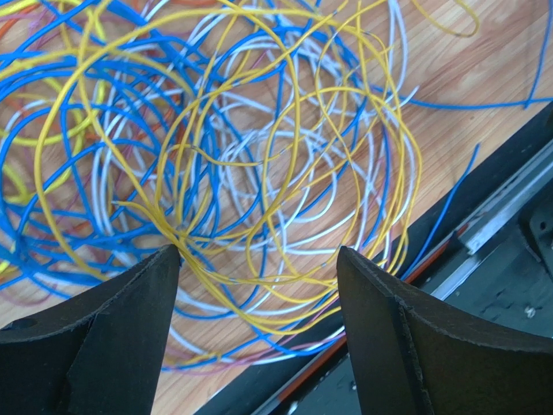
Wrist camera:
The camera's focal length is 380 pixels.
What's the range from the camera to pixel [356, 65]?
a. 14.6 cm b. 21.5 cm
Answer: b.
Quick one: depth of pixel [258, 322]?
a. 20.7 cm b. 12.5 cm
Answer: a.
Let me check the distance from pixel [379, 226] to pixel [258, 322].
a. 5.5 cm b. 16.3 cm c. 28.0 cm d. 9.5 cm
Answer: d.
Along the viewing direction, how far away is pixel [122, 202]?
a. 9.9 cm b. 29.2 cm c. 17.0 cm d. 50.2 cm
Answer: c.
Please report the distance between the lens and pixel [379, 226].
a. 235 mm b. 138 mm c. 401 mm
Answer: a.
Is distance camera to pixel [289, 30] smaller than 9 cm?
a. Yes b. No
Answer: b.
